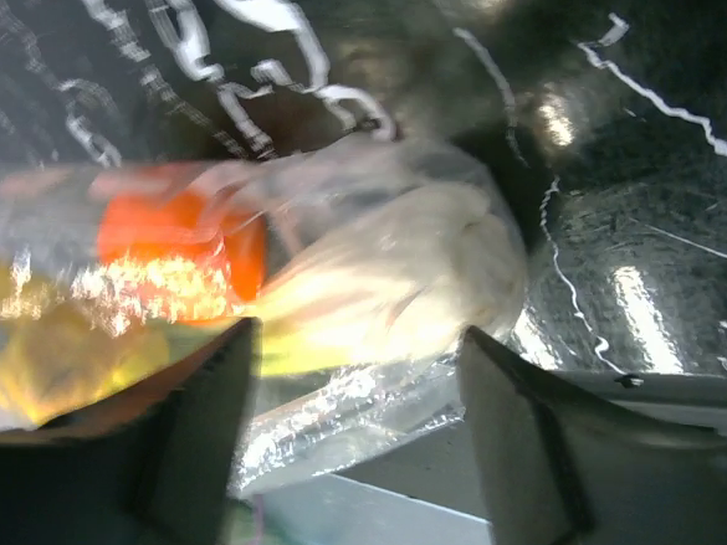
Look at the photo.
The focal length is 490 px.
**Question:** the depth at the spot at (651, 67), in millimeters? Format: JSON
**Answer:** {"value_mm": 112}

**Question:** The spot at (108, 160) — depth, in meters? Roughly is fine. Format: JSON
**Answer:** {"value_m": 0.28}

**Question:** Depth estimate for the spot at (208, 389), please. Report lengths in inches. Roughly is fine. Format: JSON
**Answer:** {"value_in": 4}

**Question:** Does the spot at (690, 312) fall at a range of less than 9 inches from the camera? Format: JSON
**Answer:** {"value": true}

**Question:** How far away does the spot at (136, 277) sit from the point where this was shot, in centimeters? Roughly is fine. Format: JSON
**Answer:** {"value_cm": 18}

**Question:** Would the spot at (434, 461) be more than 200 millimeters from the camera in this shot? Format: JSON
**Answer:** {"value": true}

